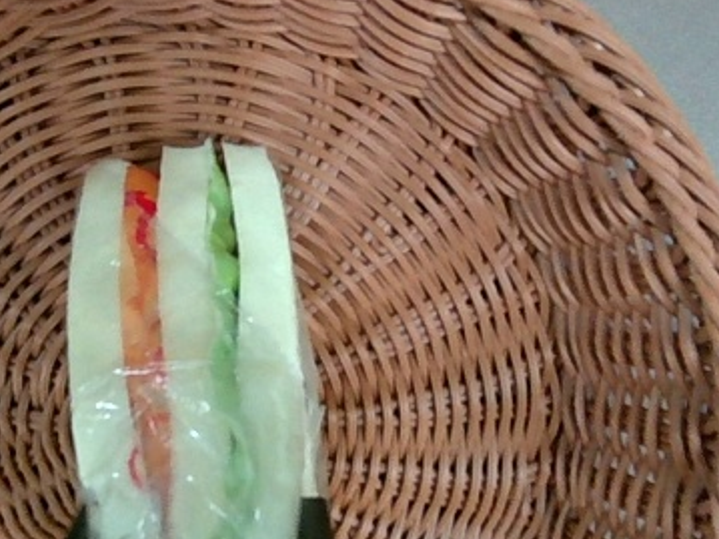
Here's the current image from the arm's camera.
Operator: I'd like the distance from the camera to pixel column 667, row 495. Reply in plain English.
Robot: About 20 cm from the camera.
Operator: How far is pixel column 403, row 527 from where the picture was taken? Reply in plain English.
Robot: Roughly 23 cm from the viewpoint.
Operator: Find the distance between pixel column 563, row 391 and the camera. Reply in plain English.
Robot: That's 22 cm.
